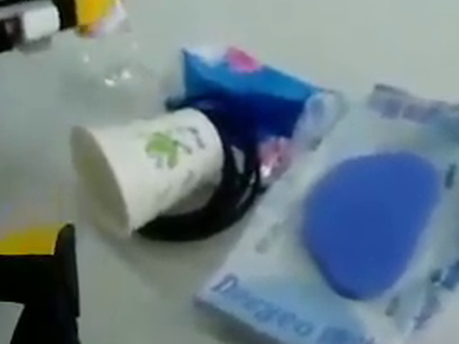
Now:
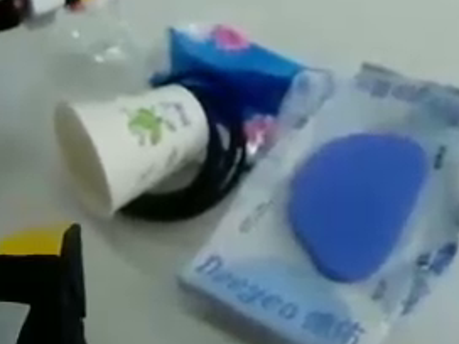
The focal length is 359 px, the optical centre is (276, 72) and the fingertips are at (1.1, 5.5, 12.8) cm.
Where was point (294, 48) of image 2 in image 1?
[305, 67]
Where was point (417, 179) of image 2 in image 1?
[429, 197]
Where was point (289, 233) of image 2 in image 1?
[304, 252]
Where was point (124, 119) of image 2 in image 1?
[141, 143]
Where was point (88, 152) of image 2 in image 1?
[106, 174]
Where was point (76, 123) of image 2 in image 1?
[93, 147]
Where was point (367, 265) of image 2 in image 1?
[380, 282]
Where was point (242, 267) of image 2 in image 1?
[257, 286]
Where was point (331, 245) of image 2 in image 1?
[345, 263]
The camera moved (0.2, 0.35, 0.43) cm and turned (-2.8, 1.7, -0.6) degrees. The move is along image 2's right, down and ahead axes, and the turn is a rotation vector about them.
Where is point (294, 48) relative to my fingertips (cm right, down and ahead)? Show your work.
In image 1: (305, 67)
Lens distortion: small
With the camera's turn undone = (305, 67) rotated by (2.8, -1.7, 0.6) degrees = (294, 50)
Parallax in y = 50 - 48 = 2 px, too small to triangulate
Depth ≈ 33.6 cm
Right of the camera = (x - centre x) · depth / focal length = (294 - 276) · 33.6 / 359 = 1.7 cm
Down from the camera = (y - centre y) · depth / focal length = (48 - 72) · 33.6 / 359 = -2.2 cm
From the fingertips = (right, down, depth) - fingertips = (1.7, -2.2, 33.6) - (1.1, 5.5, 12.8) = (0.6, -7.7, 20.8) cm
Between the fingers? no
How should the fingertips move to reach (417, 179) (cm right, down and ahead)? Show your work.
In image 1: (429, 197)
Lens distortion: too large to triangulate
Depth ≈ 20.4 cm
Right of the camera ≈ 8.8 cm
Down from the camera ≈ 6.7 cm
From the fingertips = (right, down, depth) - fingertips = (8.8, 6.7, 20.4) - (1.1, 5.5, 12.8) = (7.7, 1.2, 7.6) cm
Between the fingers? no
